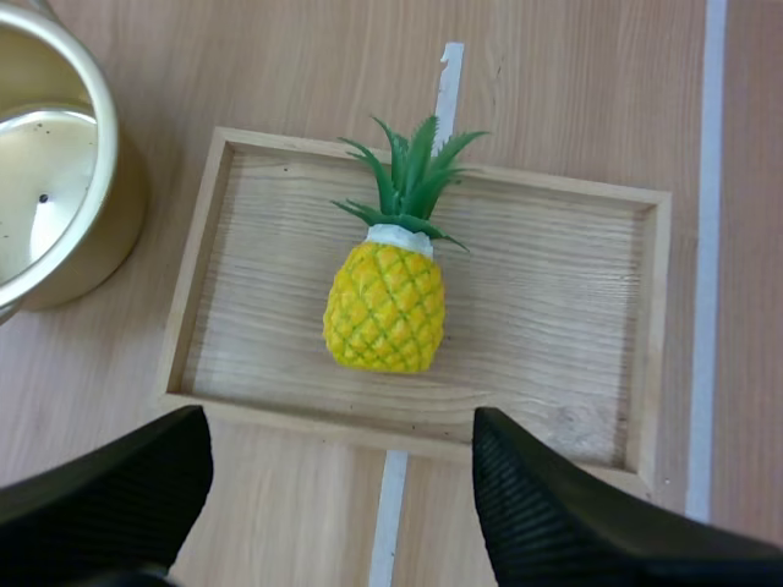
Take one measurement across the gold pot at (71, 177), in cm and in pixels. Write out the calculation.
True size ≈ 13.3 cm
Edge pixels: (72, 37), (72, 297)
Apparent size = 297 − 37 = 260 px
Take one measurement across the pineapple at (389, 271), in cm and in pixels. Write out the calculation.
True size ≈ 11.0 cm
Edge pixels: (372, 370), (413, 135)
Apparent size = √((413 − 372)² + (370 − 135)²) = 239 px
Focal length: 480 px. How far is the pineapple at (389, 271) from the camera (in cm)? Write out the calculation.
Distance from the camera = focal length × true size / apparent size = 480 × 11.0 / 239 = 22.1 cm
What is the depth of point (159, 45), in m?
0.306
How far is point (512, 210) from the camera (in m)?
0.274
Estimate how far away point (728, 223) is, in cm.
27.8
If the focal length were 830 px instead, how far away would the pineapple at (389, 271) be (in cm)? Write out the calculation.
Distance from the camera = focal length × true size / apparent size = 830 × 11.0 / 239 = 38.2 cm
